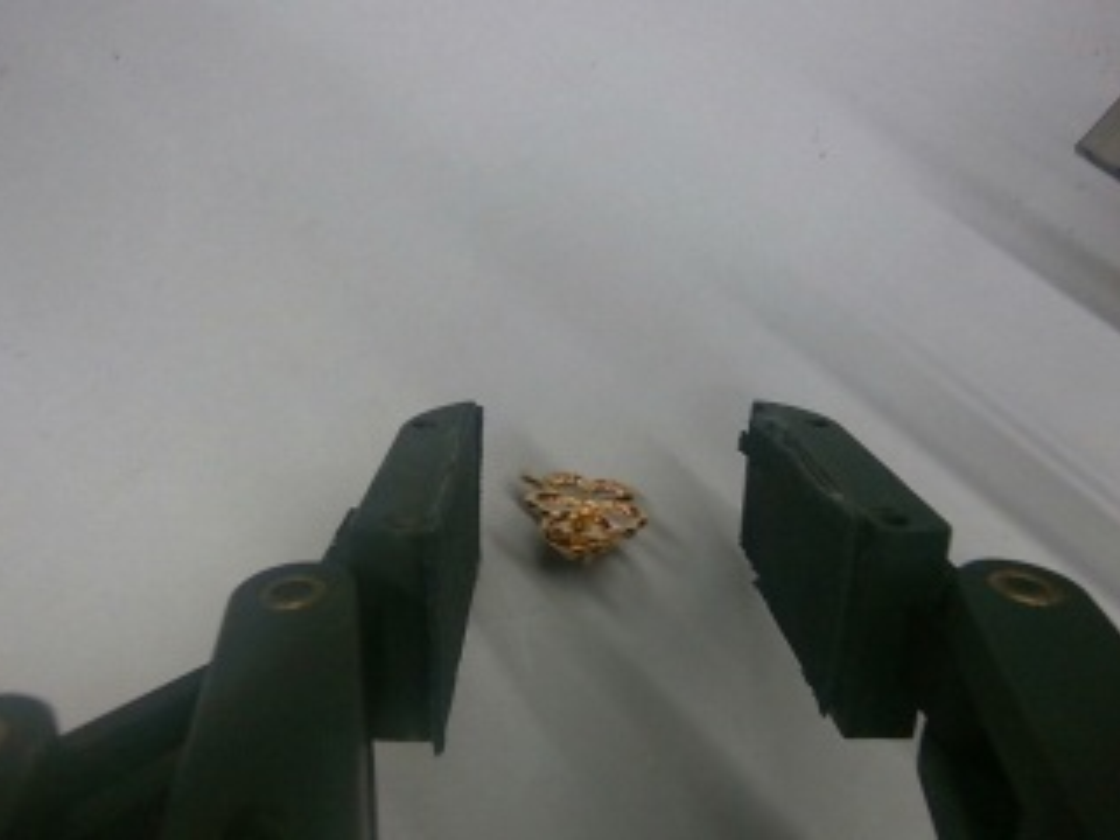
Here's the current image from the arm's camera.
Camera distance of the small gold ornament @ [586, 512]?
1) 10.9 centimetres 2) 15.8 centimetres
1
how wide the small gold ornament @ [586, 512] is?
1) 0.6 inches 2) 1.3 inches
1
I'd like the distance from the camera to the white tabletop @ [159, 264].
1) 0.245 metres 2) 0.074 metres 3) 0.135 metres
3
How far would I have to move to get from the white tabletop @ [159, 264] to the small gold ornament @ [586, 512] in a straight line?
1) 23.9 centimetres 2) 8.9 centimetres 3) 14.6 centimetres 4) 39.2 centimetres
2
